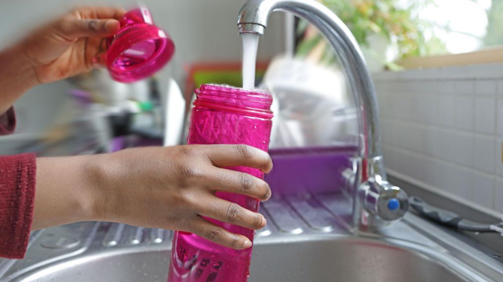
Compare the depth of the point at (11,179) and the pink bottle lid at (138,48). Which is farther?
A: the point at (11,179)
B: the pink bottle lid at (138,48)
B: the pink bottle lid at (138,48)
What's the depth of the point at (329,184) in this frame?
A: 156.2 centimetres
B: 92.0 centimetres
B: 92.0 centimetres
Tell me which of the point at (438,131) and the point at (428,236) sits nearer to the lens.
A: the point at (428,236)
B: the point at (438,131)
A: the point at (428,236)
Please compute the straight-line distance between the point at (428,236) and the pink bottle lid at (138,48).
A: 37.2 centimetres
B: 8.7 centimetres
C: 22.9 centimetres
D: 14.2 centimetres
A: 37.2 centimetres
Give an estimate of the distance between the point at (329,184) and the point at (11,179).
A: 32.5 centimetres
B: 77.1 centimetres
C: 50.0 centimetres
D: 118.8 centimetres
C: 50.0 centimetres
